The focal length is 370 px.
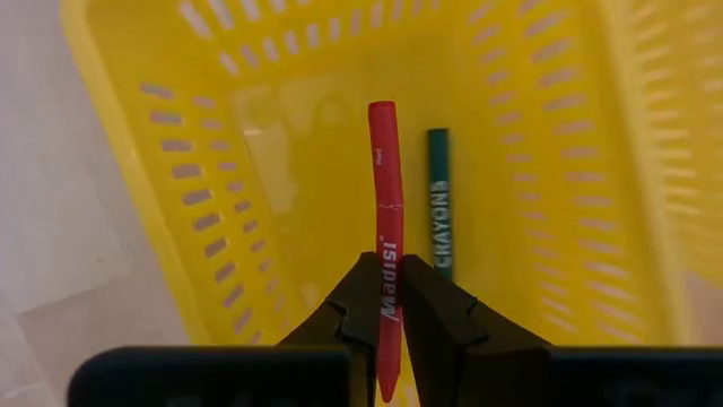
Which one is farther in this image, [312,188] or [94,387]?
[312,188]

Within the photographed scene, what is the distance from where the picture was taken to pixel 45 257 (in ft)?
0.436

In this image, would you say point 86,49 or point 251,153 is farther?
point 251,153

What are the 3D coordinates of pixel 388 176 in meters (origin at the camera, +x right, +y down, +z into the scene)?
(0.007, -0.008, 0.097)

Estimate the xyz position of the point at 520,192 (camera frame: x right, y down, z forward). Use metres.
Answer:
(0.058, -0.005, 0.132)

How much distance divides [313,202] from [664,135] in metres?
0.127

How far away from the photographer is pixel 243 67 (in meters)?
0.119

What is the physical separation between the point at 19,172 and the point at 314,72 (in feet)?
0.362

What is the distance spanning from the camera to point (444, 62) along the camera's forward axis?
0.130 meters

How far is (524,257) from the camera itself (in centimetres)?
13.8

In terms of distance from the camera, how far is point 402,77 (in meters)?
0.131

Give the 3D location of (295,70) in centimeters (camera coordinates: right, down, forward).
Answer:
(-2.2, -4.7, 12.7)

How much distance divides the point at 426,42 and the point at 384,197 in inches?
2.58

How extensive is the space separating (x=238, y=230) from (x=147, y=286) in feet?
0.179

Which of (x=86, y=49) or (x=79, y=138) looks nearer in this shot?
(x=86, y=49)

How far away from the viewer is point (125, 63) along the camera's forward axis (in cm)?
7.9

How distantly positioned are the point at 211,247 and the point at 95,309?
78mm

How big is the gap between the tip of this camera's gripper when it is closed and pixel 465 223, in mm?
43

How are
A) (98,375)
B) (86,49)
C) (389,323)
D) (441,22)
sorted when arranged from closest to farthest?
(98,375) < (86,49) < (389,323) < (441,22)

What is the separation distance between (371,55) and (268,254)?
78 millimetres

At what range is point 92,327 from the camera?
137 mm

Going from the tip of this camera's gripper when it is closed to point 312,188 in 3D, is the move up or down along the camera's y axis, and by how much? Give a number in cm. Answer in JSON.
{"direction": "up", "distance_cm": 2.5}

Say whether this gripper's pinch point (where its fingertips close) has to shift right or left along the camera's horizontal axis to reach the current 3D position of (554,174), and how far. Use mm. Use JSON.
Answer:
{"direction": "right", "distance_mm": 53}

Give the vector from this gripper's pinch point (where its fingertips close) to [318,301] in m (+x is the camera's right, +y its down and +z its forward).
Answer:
(-0.026, 0.017, 0.029)

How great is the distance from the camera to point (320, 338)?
6.0cm

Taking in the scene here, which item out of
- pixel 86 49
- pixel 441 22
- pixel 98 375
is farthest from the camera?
pixel 441 22

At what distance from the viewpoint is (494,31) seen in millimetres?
121
